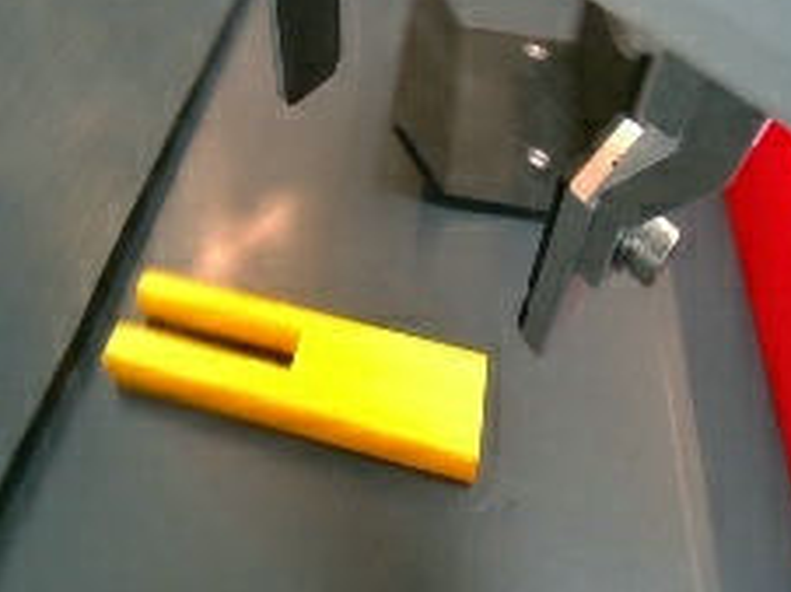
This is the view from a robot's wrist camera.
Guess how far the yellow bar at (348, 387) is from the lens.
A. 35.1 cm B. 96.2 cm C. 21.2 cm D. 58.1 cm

C. 21.2 cm

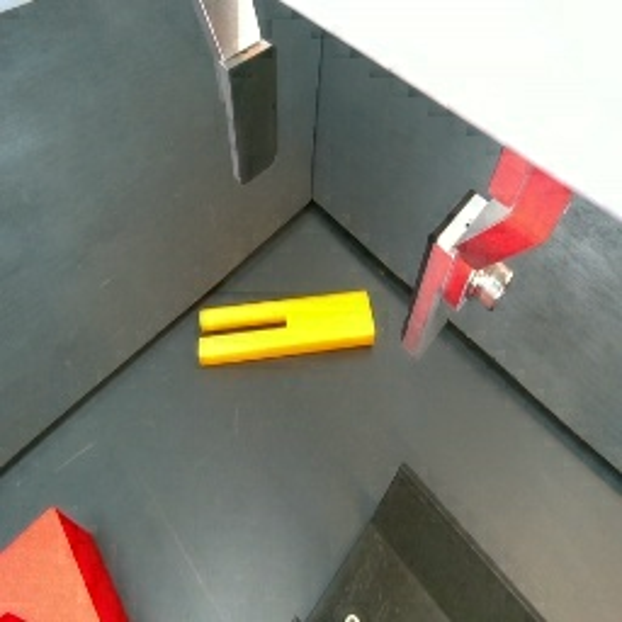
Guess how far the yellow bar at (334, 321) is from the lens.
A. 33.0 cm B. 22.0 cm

A. 33.0 cm

